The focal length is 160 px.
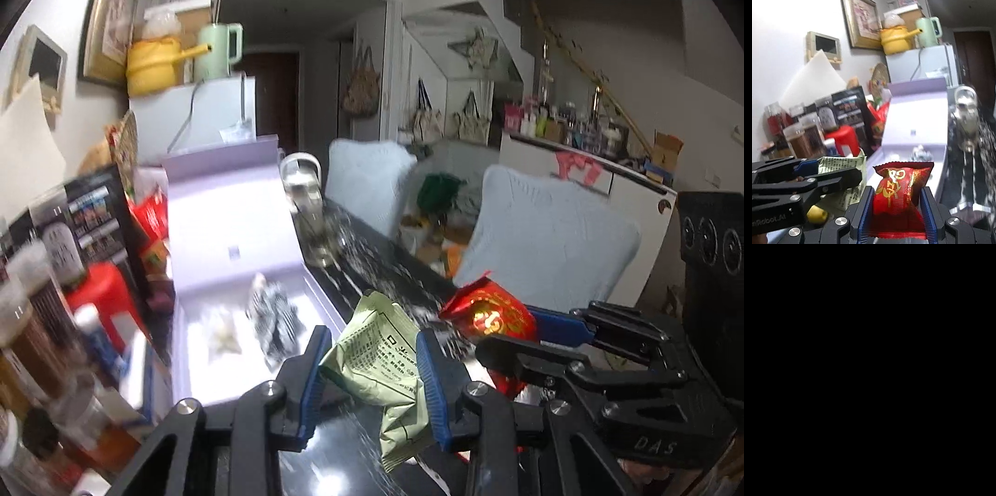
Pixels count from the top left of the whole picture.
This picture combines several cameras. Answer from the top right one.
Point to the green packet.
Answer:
(841, 164)

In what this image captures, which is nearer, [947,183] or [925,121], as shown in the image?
[947,183]

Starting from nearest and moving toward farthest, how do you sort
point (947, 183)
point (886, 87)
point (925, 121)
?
point (947, 183), point (925, 121), point (886, 87)

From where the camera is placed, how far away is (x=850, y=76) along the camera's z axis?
0.932 m

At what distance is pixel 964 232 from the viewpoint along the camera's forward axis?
0.052 m

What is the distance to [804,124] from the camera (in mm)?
426

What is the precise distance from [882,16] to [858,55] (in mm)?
646

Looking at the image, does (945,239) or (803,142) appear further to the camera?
(803,142)

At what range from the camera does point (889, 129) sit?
56.9cm

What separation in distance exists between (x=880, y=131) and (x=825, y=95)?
31.2cm

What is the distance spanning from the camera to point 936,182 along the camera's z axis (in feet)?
1.222

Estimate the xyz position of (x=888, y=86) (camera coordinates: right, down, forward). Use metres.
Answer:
(0.055, -0.140, 0.625)

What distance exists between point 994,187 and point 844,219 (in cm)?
38.3

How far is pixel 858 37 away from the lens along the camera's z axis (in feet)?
3.037

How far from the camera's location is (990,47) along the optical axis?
9.020 feet

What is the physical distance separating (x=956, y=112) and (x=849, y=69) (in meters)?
0.648

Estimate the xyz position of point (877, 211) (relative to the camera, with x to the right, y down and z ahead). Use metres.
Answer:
(0.001, 0.060, 0.097)

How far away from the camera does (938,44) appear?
102.1cm
